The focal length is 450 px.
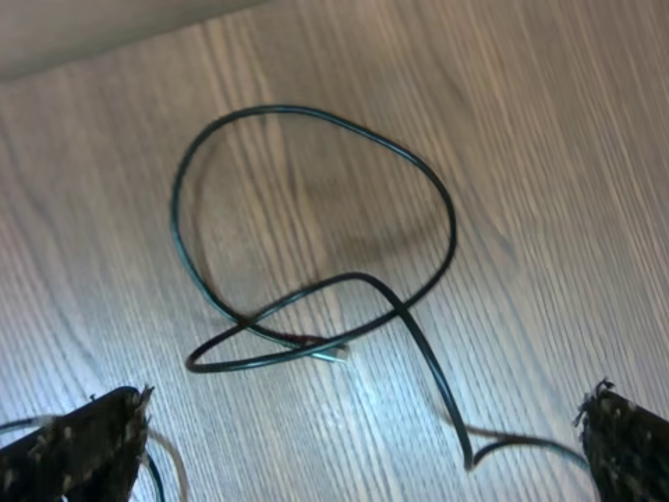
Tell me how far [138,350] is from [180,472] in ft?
0.280

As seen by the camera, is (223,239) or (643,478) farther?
(223,239)

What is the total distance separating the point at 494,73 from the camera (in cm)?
30.2

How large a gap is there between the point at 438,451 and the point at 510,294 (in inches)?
4.62

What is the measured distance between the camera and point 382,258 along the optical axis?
0.304 m

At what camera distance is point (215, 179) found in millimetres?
306

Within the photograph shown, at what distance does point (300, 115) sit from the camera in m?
0.304

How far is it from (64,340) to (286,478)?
0.564 feet

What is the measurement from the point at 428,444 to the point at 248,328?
0.475 feet

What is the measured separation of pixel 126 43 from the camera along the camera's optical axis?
12.07 inches

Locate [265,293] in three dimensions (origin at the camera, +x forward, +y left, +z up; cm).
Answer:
(30.5, 4.5, -2.8)

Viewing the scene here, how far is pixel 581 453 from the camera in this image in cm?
30.1

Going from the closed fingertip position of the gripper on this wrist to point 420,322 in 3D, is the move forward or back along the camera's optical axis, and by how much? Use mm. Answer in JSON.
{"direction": "forward", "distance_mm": 209}

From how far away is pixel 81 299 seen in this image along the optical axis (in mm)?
308

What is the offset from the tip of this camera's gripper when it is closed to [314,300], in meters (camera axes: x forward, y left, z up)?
(0.210, 0.019, 0.001)

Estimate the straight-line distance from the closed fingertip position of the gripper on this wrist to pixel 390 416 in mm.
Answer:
225

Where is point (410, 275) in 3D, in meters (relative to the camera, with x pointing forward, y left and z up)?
(0.303, -0.052, -0.016)

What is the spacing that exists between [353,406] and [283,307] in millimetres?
81

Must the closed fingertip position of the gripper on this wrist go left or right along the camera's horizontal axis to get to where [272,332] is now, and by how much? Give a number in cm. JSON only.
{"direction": "left", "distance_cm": 4.7}

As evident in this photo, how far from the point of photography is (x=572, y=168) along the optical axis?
0.301 metres

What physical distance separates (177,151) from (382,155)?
135 mm

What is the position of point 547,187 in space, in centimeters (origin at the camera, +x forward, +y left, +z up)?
(30.2, -14.7, 4.4)

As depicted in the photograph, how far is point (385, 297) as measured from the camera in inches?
11.96

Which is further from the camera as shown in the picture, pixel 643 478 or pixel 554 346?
pixel 554 346
